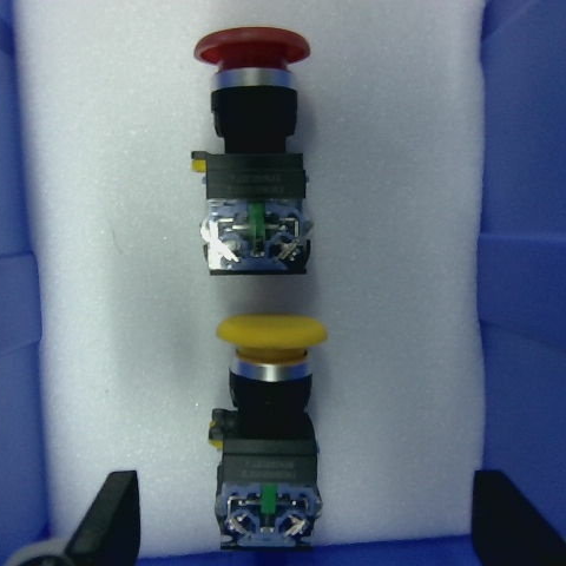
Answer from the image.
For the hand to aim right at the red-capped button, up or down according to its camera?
Up, in the camera frame.
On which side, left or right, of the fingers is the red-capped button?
I'm going with left.
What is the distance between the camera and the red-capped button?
16.8 cm or so.
